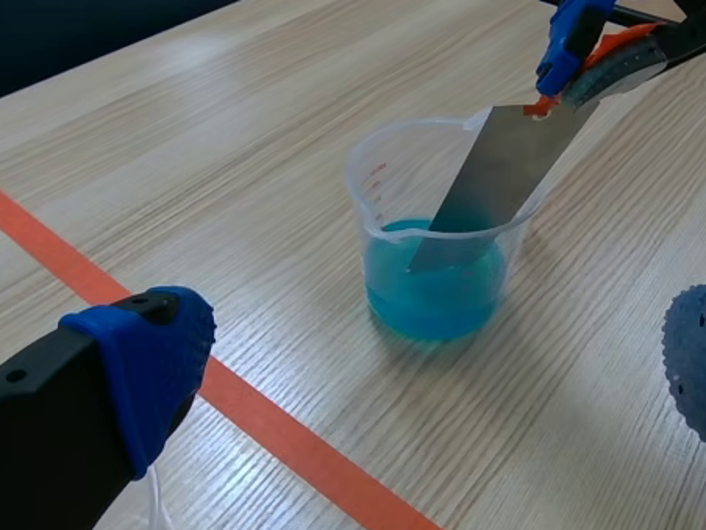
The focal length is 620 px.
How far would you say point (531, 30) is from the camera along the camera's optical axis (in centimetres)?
59.6

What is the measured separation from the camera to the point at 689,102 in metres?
0.50

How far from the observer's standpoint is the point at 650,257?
0.37 meters

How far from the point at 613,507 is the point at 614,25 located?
0.51 meters

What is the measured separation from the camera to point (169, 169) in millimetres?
438

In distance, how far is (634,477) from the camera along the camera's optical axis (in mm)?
264

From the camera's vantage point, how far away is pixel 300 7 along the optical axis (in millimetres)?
632

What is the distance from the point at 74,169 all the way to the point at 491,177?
0.31 m

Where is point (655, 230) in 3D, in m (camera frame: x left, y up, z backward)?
(-0.195, 0.022, -0.383)

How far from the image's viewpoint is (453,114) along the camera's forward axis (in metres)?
0.48

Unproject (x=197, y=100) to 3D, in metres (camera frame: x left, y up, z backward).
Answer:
(0.124, 0.131, -0.504)

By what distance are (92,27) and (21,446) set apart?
59.4 cm

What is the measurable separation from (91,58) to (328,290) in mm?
377

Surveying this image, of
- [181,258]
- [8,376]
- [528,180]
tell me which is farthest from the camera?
[181,258]

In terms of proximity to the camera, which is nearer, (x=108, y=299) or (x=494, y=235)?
(x=494, y=235)

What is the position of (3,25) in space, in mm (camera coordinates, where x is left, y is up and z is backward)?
(292, 200, -537)

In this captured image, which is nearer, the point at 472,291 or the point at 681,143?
the point at 472,291

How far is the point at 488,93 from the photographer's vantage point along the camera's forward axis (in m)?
0.51

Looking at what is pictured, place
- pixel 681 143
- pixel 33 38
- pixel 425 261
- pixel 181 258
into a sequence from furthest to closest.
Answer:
pixel 33 38 > pixel 681 143 > pixel 181 258 > pixel 425 261

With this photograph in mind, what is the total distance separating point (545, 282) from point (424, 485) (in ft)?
0.48

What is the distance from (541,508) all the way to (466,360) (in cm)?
8.4

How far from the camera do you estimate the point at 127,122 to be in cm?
48.2

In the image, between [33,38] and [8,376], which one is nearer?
[8,376]
